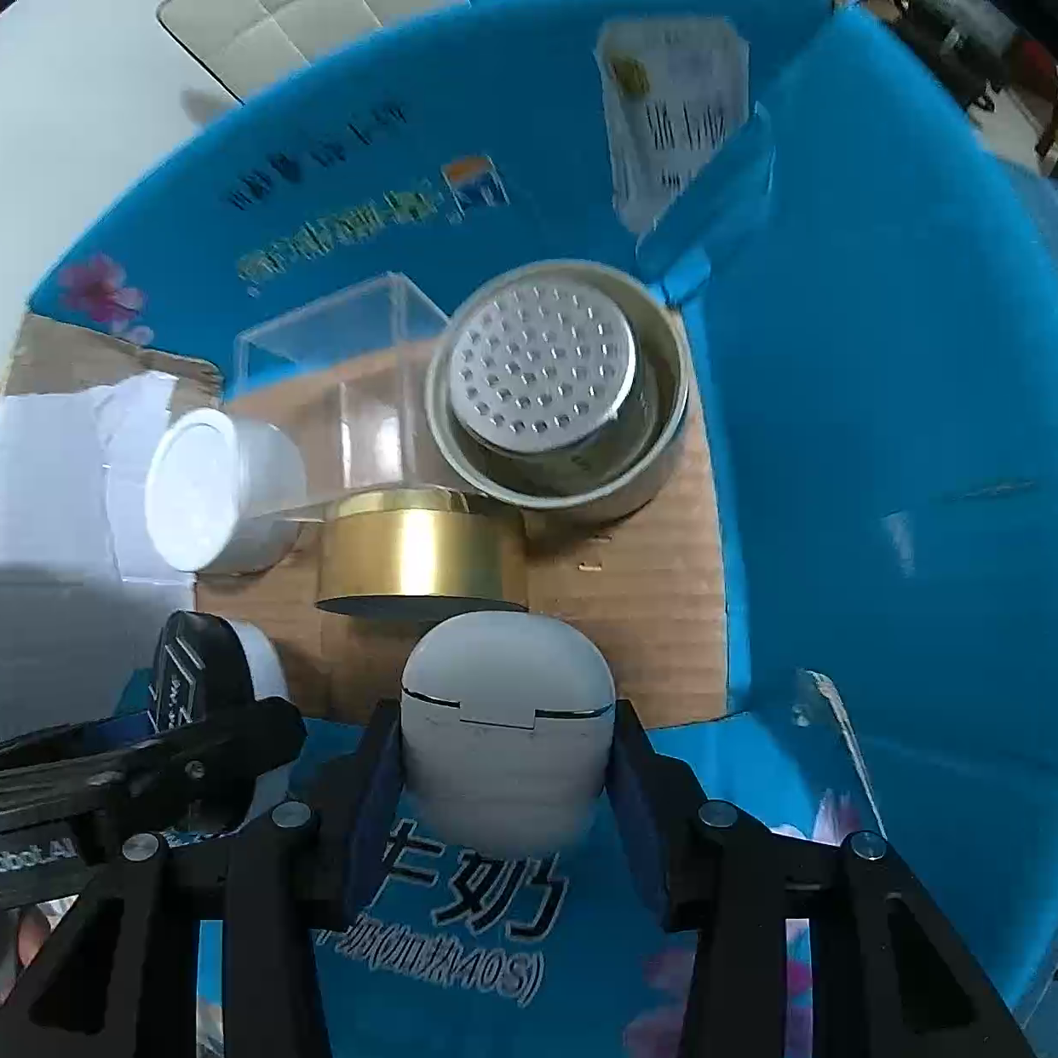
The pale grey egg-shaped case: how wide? Maybe 42 mm.
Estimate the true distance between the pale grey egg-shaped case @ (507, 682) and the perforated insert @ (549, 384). Looks like 62 mm.
